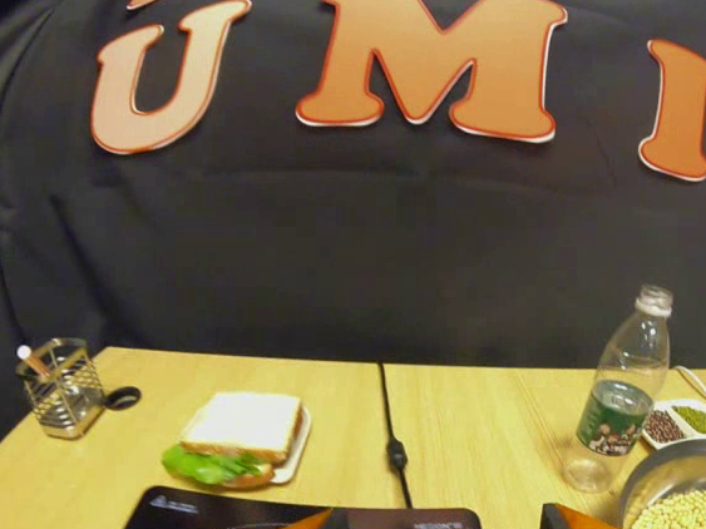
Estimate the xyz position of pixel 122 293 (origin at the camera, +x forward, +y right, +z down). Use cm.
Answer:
(65.7, -43.1, 3.6)

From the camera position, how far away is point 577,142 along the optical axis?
0.465 m

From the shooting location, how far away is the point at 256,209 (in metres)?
0.580

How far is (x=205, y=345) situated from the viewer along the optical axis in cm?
66.4

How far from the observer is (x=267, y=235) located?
0.589 m

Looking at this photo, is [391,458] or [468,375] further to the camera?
[468,375]

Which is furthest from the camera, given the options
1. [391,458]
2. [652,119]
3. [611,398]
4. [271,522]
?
[652,119]

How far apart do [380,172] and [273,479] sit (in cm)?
44.5

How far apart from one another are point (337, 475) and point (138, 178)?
58.0 cm

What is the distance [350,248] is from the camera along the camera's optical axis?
58.2 centimetres

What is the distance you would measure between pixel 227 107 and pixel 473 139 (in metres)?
0.357

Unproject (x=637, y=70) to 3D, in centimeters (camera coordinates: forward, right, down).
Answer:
(41.4, 37.6, -35.6)

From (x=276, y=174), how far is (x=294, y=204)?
57mm

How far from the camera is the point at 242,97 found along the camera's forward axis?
0.536 metres

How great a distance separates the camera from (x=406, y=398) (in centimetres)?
49.4

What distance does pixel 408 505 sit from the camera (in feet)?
0.997

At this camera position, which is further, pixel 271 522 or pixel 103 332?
pixel 103 332

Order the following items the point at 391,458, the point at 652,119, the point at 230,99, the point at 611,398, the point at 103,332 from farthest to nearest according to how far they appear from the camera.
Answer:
1. the point at 103,332
2. the point at 230,99
3. the point at 652,119
4. the point at 391,458
5. the point at 611,398

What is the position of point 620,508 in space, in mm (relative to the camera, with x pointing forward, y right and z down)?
(191, 191, 197)

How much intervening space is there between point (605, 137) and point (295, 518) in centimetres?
60.9

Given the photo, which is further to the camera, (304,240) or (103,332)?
(103,332)

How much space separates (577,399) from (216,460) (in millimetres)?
483

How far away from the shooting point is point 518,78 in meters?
0.464
